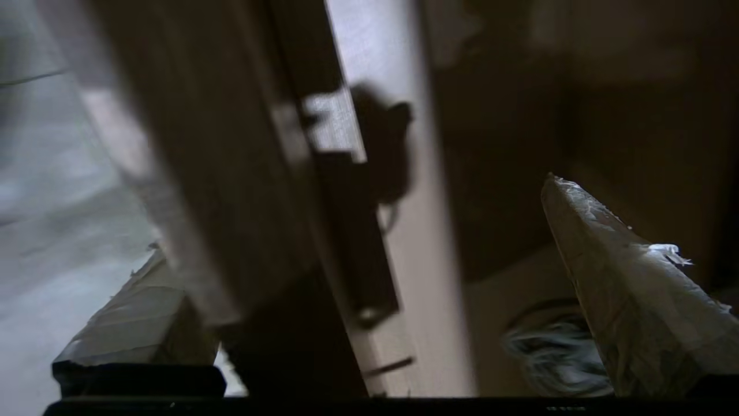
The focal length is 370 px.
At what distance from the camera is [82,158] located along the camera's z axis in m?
0.441

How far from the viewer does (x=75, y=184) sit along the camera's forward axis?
1.480 ft

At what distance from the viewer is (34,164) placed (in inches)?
17.12

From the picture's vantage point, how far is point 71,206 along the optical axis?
0.460 meters

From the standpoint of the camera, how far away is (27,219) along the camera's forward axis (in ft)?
1.488

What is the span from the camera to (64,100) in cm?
41.9

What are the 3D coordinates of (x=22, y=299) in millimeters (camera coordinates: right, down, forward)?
(-458, 118, 485)

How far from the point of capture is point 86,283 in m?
0.498

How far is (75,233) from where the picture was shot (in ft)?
1.549

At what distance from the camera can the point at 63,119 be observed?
42.2 centimetres

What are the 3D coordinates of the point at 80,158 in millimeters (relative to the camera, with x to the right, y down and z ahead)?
(-348, -60, 441)

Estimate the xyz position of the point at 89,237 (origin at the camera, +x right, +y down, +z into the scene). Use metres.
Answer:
(-0.366, 0.036, 0.478)
